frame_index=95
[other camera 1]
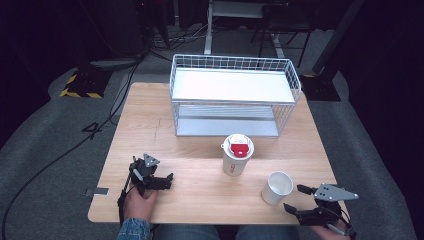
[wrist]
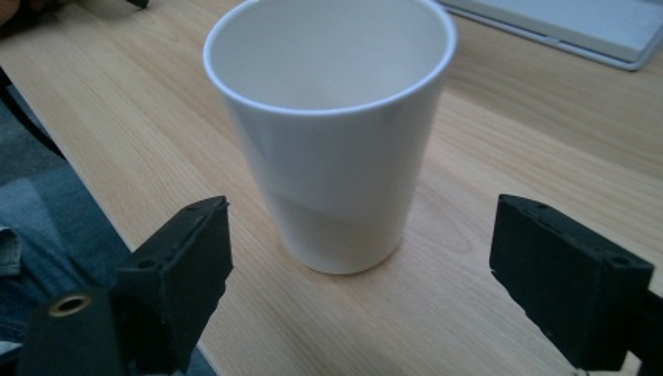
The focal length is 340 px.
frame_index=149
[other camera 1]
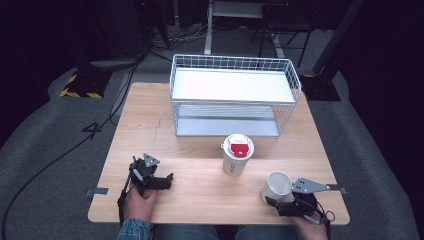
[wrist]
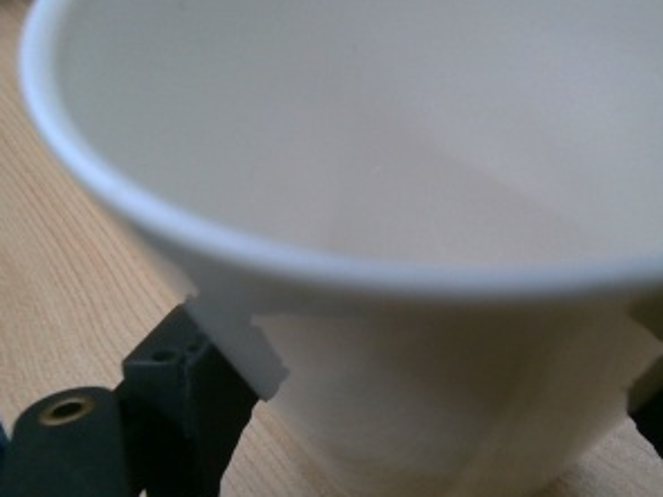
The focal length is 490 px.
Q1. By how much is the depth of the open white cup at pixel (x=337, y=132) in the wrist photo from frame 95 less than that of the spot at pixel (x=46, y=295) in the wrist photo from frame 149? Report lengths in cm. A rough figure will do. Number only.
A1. 8

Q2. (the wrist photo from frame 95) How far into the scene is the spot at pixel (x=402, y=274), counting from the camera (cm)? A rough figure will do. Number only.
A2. 16

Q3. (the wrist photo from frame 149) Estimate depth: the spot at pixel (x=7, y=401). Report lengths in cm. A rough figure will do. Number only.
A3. 15

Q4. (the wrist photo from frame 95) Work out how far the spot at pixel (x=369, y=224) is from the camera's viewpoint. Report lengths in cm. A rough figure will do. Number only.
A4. 13

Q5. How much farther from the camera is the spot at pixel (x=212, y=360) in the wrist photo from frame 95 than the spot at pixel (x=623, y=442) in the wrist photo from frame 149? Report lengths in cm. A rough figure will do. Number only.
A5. 4

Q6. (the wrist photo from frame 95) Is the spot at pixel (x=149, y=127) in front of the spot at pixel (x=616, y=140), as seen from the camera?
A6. no

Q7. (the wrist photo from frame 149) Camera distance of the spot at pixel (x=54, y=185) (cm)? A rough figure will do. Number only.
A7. 20

